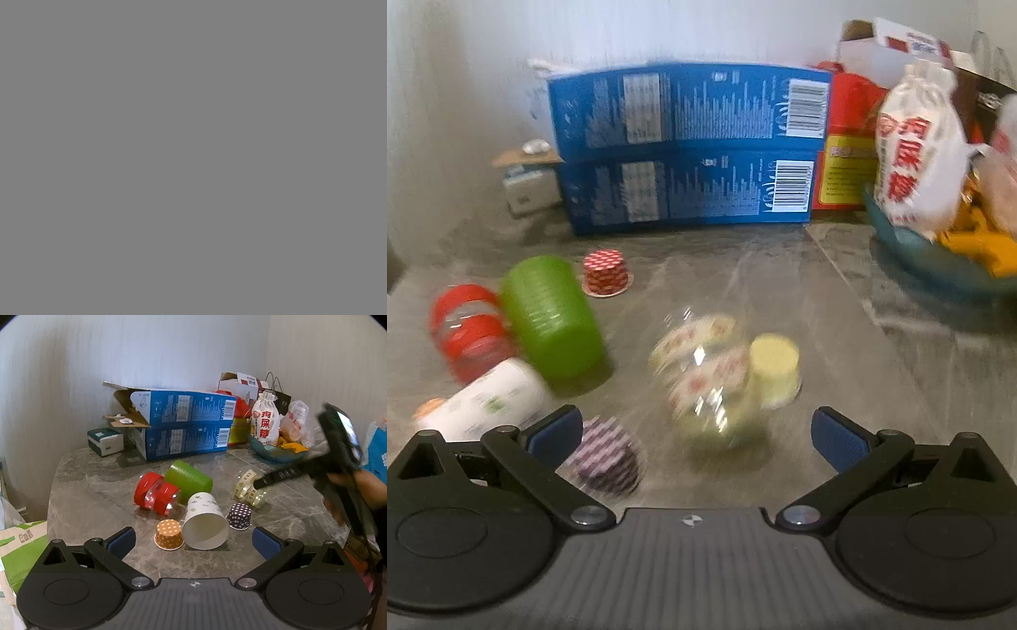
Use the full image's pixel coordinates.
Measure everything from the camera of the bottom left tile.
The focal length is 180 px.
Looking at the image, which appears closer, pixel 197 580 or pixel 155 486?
pixel 197 580

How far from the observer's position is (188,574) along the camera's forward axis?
0.231 m

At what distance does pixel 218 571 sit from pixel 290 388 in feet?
3.463

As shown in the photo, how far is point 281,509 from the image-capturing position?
37.9 centimetres

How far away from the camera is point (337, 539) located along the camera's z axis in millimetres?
293

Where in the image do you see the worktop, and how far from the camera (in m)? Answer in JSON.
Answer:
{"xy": [97, 470], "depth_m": 0.450}

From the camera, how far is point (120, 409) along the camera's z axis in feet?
1.992

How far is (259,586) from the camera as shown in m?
0.057

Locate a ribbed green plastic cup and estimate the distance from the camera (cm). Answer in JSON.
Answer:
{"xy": [188, 480], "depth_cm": 34.1}

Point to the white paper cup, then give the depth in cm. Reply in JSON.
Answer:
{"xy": [204, 520], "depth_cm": 24.7}

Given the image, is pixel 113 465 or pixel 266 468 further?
pixel 266 468

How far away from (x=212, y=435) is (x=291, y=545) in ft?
1.767

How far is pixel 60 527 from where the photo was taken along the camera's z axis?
10.38 inches

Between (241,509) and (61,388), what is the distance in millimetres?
676

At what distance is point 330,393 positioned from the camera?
639 mm

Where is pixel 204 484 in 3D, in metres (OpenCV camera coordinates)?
(0.021, -0.005, 0.340)

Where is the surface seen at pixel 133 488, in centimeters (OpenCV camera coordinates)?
(-13.8, 0.3, 39.5)

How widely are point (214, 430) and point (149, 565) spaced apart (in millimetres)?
478

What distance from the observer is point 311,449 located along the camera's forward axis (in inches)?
22.08

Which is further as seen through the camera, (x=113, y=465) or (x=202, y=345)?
(x=202, y=345)
